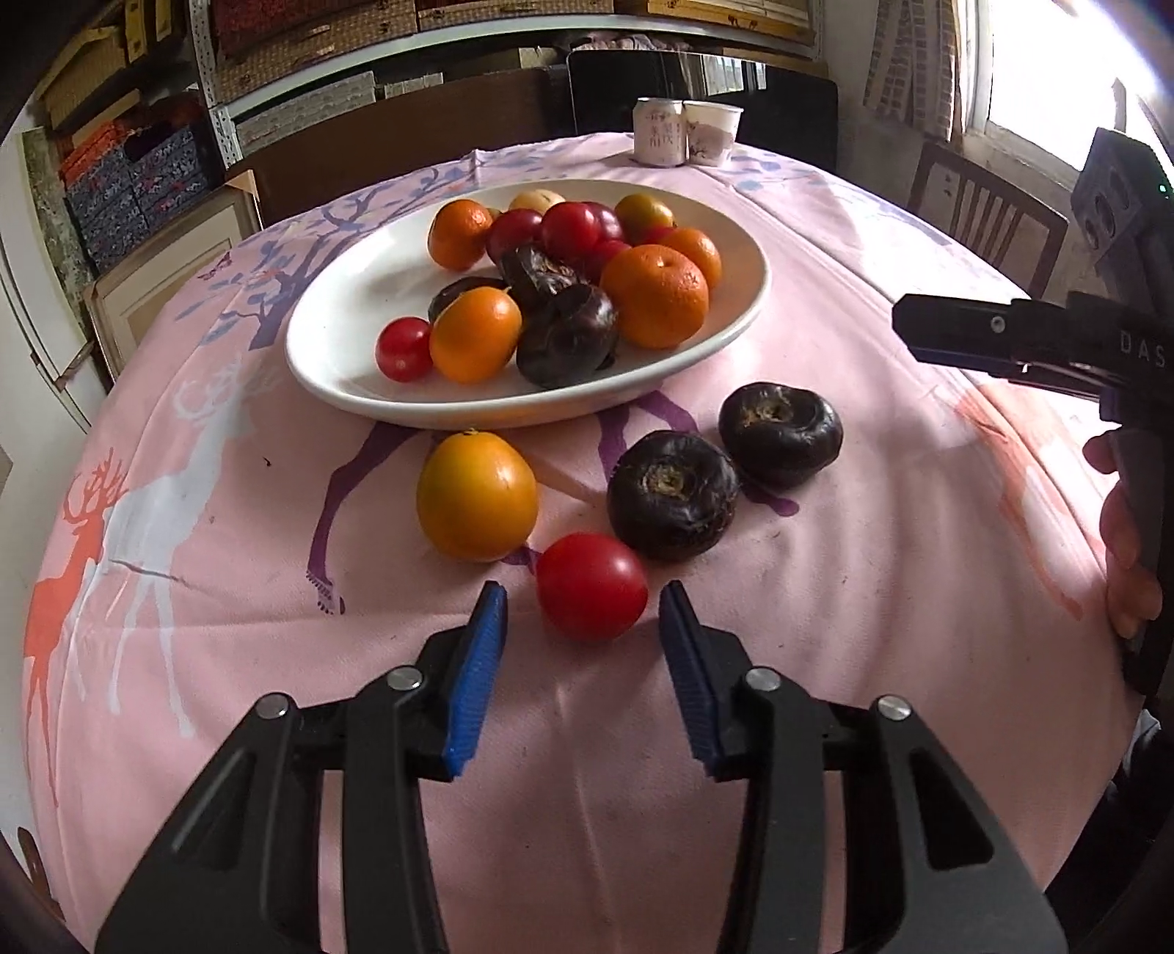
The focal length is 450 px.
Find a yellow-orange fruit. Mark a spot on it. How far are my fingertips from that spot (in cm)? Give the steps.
Where the fingertips would meet: at (579, 601), depth ≈ 13.1 cm
Yellow-orange fruit: at (477, 505), depth ≈ 12.1 cm
Forward = object depth - fingertip depth = 12.1 - 13.1 = -1.0 cm
Right of the fingertips ≈ -2.8 cm
Down from the fingertips ≈ -2.9 cm
Distance = √(forward² + right² + down²) = √((-1.0)² + (-2.8)² + (-2.9)²) = 4.2 cm
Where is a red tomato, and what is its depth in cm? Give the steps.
Position in the image: (591, 585)
Opposite edges: (585, 532), (599, 641)
Span in the image = √((599 - 585)² + (641 - 532)²) = 110 px
True span ≈ 2.9 cm
Depth = focal length × true span / span in the image = 450 × 2.9 / 110 = 11.9 cm
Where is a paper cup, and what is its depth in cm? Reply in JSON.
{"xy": [711, 125], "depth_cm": 39.6}
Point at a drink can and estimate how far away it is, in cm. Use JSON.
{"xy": [656, 131], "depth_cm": 40.5}
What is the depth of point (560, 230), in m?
0.194
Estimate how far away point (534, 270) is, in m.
0.188
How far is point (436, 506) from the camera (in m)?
0.122
